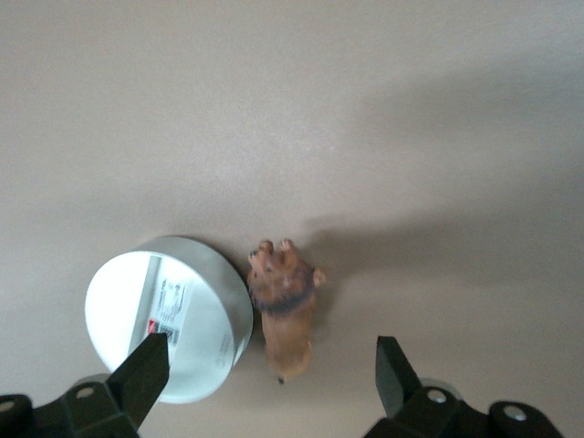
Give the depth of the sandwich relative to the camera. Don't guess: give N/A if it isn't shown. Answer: N/A
